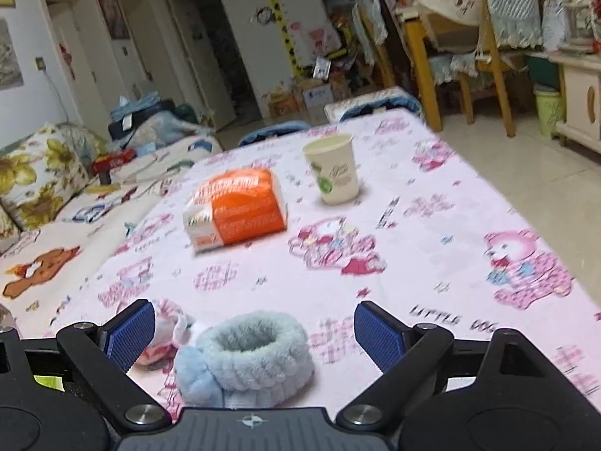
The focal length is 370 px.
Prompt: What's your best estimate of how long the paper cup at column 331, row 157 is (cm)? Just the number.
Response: 7.8

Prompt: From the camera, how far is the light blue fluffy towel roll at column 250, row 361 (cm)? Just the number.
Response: 18.0

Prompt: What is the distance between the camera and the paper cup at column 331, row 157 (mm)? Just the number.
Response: 390

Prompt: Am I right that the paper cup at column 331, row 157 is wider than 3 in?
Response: no

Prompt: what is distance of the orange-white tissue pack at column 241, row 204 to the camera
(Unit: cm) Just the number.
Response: 37.9

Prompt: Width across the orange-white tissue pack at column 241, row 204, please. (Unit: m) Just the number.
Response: 0.108

